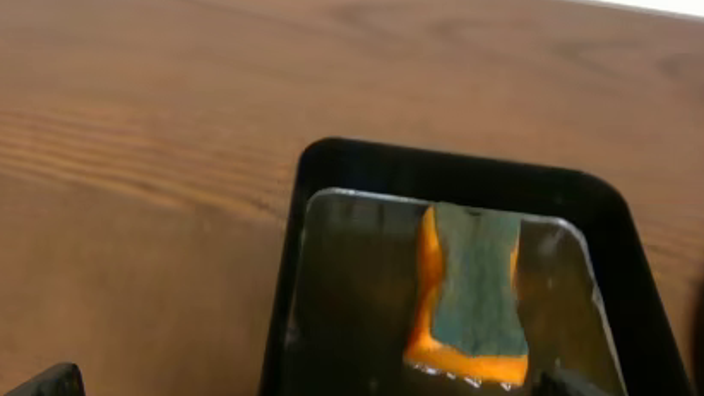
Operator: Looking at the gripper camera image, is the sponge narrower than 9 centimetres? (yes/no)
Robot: yes
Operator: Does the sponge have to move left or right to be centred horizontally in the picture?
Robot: left
